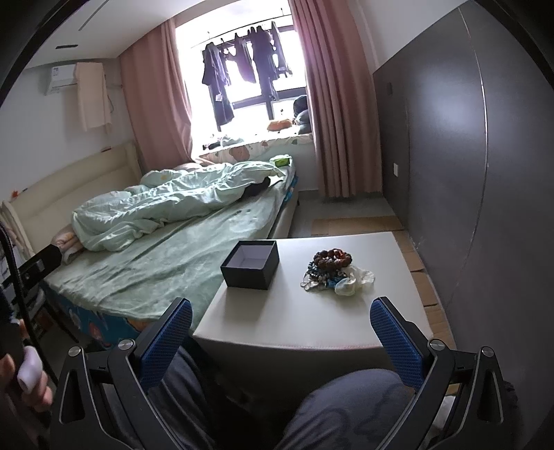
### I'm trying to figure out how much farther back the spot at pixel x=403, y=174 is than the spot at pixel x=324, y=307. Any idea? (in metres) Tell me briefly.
0.83 m behind.

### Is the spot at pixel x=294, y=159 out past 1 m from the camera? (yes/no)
yes

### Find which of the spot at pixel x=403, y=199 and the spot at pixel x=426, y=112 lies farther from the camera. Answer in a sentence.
The farther one is the spot at pixel x=403, y=199.

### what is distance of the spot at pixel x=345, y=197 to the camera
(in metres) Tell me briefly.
Maybe 1.97 m.

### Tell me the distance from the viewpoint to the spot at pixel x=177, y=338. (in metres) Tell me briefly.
About 0.09 m.

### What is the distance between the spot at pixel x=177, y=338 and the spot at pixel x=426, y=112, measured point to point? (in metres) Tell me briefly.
~1.15 m

